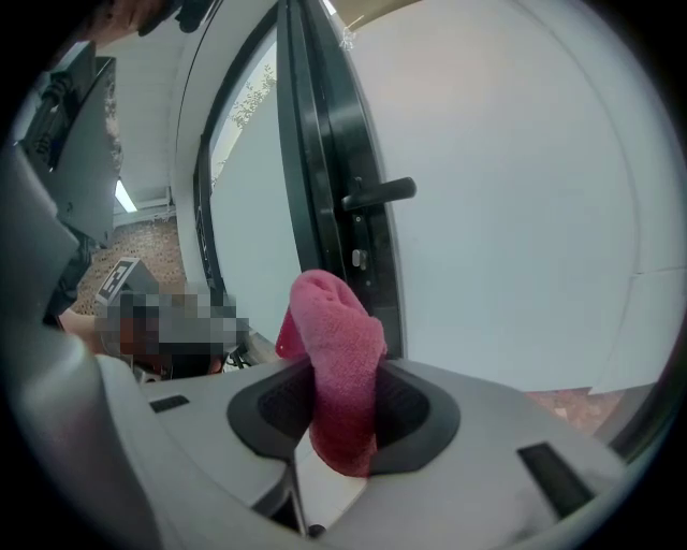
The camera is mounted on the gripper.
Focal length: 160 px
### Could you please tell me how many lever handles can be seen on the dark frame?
There is one lever handle on the dark frame.

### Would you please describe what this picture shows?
A gripper holds a bunched-up pink cloth in front of a dark frame with a lever handle, with large pale panels on either side and a pixelated area at the lower left.

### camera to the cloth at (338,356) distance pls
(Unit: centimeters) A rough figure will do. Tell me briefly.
Roughly 9 cm from the viewpoint.

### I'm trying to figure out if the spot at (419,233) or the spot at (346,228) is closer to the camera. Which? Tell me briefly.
The spot at (419,233), by the look of it.

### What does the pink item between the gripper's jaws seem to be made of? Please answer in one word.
Fabric

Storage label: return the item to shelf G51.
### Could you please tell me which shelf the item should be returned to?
Shelf G51

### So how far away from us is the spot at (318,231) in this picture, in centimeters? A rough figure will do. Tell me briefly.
31 cm or so.

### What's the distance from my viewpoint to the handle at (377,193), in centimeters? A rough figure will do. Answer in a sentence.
Its depth is about 22 cm.

